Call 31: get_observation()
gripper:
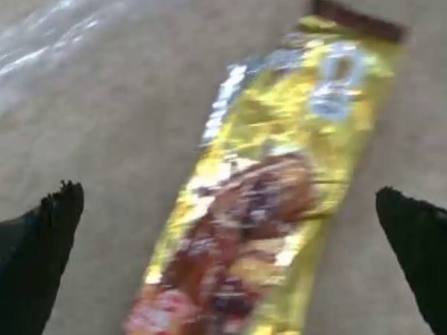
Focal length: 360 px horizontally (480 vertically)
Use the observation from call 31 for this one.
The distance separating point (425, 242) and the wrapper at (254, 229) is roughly 9 cm.
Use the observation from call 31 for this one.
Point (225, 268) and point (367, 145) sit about 10 cm from each other.
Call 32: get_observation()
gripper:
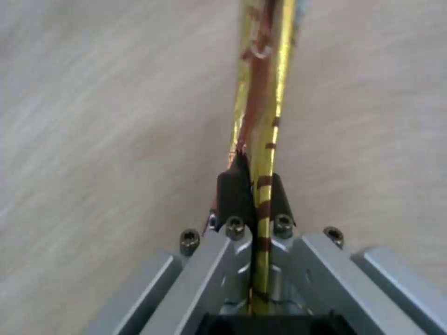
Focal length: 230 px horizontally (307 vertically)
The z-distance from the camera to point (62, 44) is 17 cm.
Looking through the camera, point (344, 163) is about 17 cm away.
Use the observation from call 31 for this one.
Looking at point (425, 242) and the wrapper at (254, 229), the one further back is the wrapper at (254, 229).
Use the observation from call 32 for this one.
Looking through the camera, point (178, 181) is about 15 cm away.
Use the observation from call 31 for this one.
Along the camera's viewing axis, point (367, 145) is 21 cm out.
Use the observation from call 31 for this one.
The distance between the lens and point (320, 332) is 17 cm.
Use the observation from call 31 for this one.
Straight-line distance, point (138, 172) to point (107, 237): 3 cm.
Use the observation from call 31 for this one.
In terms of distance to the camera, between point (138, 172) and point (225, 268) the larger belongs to point (138, 172).
